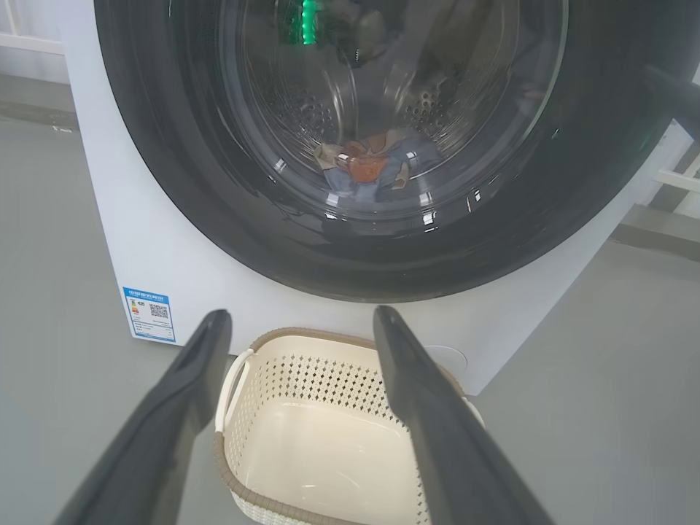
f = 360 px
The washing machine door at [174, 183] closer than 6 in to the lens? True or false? false
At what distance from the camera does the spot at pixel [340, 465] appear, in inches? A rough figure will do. 20 in
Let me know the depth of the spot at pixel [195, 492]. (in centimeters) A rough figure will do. 43 cm
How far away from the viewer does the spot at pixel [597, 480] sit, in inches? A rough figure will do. 22 in
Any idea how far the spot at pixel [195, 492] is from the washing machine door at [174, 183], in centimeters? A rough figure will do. 37 cm
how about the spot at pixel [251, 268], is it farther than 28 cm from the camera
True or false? true
